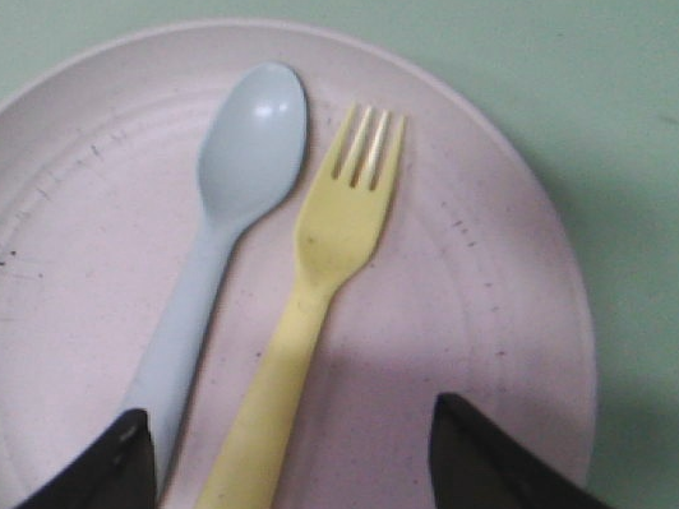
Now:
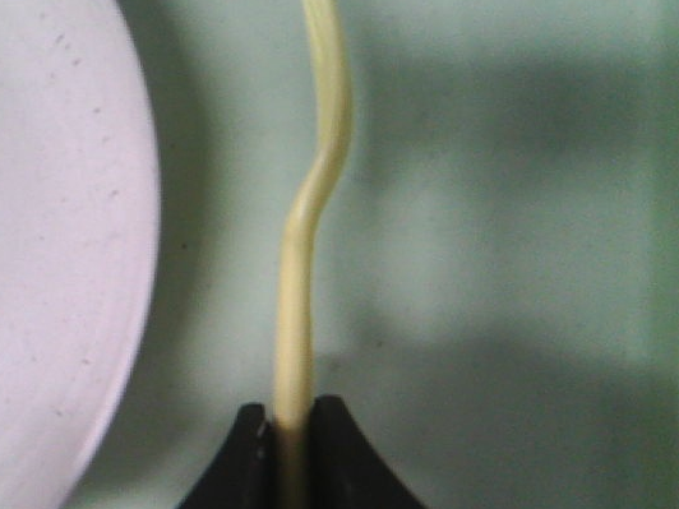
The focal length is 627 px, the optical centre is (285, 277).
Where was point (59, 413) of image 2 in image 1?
out of view
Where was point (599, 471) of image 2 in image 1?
out of view
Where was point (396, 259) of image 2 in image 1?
out of view
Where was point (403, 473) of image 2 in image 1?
out of view
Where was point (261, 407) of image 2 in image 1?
on the gripper
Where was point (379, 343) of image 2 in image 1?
out of view
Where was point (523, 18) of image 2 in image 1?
out of view
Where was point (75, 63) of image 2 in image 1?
[467, 239]
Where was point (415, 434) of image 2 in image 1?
out of view
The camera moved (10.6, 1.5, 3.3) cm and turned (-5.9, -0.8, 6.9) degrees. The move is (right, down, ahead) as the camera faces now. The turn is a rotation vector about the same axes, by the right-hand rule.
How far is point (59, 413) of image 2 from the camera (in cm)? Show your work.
In image 1: out of view, so can't triangulate
Estimated depth: about 14.6 cm
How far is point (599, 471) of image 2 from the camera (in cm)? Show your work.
In image 1: out of view, so can't triangulate
Estimated depth: about 13.5 cm
